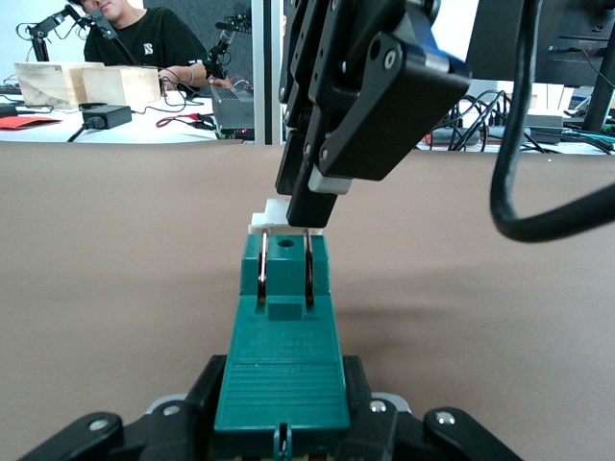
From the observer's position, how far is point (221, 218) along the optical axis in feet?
1.057

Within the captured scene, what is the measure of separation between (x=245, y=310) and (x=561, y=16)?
89.9 centimetres

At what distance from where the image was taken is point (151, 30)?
5.448 ft

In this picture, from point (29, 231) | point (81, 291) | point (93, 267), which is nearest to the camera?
point (81, 291)

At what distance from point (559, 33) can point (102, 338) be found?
0.936m

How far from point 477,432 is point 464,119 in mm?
674

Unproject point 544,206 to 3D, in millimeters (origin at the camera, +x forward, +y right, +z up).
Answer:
(381, 241, 29)

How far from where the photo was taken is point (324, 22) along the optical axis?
144mm

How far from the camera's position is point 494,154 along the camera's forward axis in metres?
0.591

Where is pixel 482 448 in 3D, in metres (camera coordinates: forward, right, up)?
(0.094, 0.044, -0.054)

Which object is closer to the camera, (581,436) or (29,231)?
(581,436)

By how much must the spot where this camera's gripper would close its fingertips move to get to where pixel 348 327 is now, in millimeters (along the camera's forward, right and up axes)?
(34, 30, 13)

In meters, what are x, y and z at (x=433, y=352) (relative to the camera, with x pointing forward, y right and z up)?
(0.183, 0.061, -0.058)

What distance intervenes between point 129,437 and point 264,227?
0.109 metres

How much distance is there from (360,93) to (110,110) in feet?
2.315

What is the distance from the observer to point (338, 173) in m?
0.151

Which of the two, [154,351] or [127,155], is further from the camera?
[127,155]

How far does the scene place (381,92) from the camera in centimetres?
11.7

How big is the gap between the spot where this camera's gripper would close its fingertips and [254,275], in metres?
0.047

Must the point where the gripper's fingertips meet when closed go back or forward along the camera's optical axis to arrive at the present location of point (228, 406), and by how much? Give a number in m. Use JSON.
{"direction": "back", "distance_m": 0.047}

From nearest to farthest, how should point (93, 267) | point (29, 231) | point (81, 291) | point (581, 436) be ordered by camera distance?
point (581, 436)
point (81, 291)
point (93, 267)
point (29, 231)

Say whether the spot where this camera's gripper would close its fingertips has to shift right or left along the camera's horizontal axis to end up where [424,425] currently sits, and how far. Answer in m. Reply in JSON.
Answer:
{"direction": "right", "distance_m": 0.044}

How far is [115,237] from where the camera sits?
283 millimetres

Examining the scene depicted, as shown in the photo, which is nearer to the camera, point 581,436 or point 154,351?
point 581,436

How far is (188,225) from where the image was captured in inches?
12.10

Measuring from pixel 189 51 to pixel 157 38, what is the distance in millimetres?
145

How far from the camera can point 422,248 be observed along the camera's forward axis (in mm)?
285
